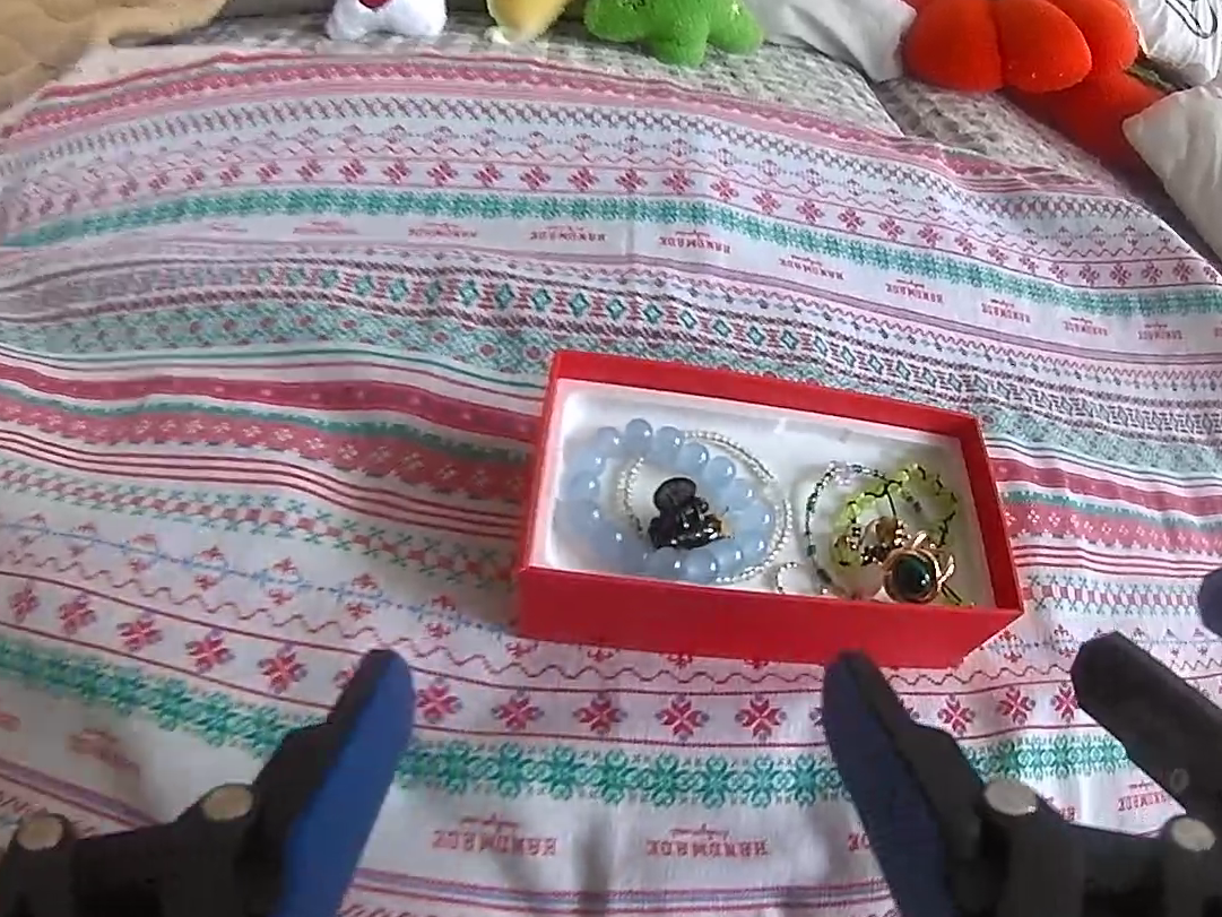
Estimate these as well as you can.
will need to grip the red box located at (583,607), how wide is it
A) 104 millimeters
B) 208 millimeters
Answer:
A
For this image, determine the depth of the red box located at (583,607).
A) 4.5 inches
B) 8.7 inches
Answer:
B
